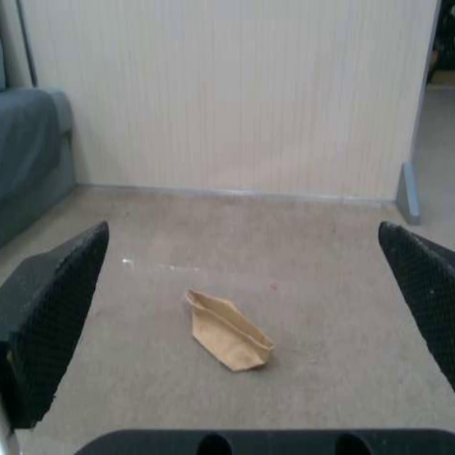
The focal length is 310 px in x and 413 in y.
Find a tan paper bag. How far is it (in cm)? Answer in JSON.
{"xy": [235, 342], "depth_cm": 57.1}
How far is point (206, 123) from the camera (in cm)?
108.5
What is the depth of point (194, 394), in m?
0.50
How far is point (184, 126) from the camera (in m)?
1.10
